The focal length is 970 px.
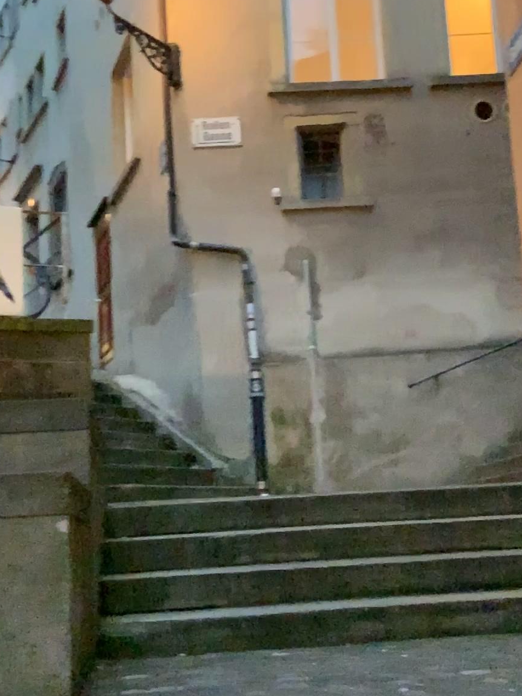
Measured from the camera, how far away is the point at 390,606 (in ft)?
13.1

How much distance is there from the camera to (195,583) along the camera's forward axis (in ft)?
14.0

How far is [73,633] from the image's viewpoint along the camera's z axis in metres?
2.60

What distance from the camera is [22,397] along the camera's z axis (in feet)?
12.9

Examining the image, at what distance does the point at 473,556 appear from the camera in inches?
171

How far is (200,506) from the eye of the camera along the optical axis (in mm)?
4889

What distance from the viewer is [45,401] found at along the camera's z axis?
3.90 m

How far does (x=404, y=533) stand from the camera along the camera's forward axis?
460cm
